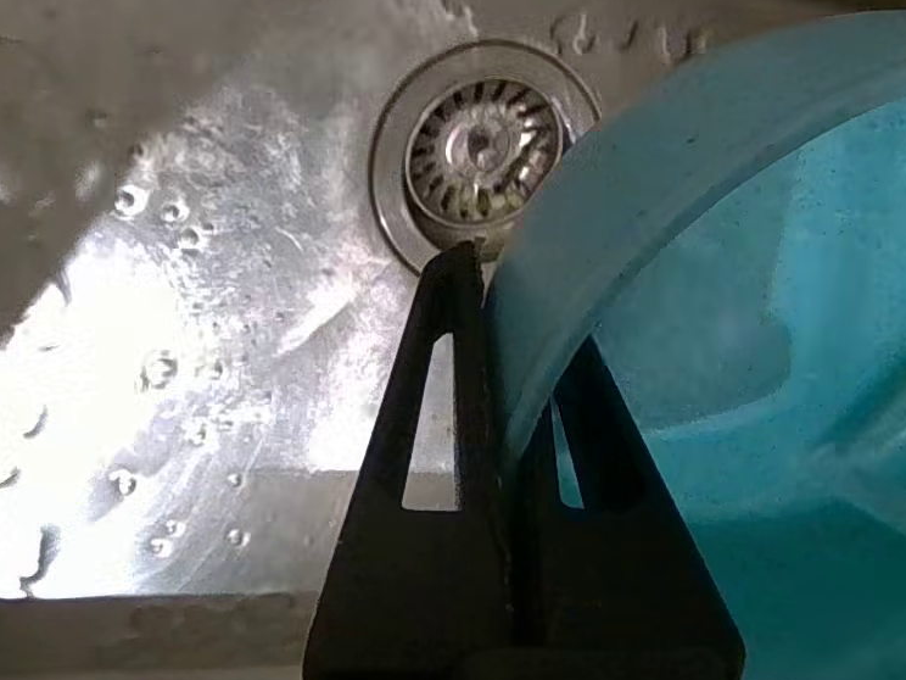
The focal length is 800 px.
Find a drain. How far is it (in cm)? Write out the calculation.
Position in the image: (490, 110)
Endpoints: (393, 245), (536, 51)
Size in pixels = √((536 - 393)² + (245 - 51)²) = 241 px
Actual size ≈ 10.5 cm
Depth = focal length × actual size / size in pixels = 800 × 10.5 / 241 = 34.9 cm
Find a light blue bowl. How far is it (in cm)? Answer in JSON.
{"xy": [859, 238], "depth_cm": 14.9}
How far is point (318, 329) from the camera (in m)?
0.353
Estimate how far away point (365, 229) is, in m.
0.346
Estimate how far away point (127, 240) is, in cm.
31.8
